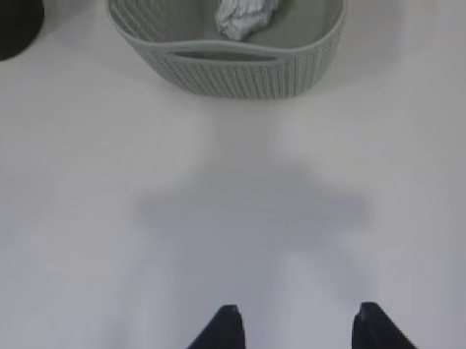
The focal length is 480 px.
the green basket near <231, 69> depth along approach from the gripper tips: 0.220 meters
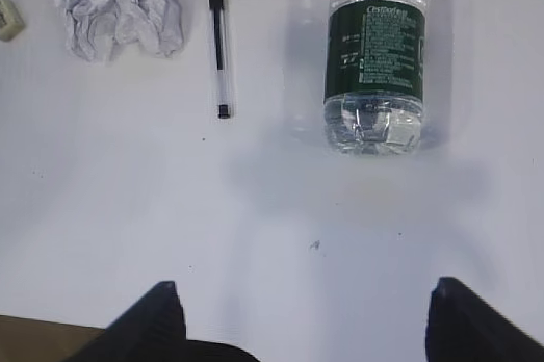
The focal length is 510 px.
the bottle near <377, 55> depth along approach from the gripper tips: 0.194 meters
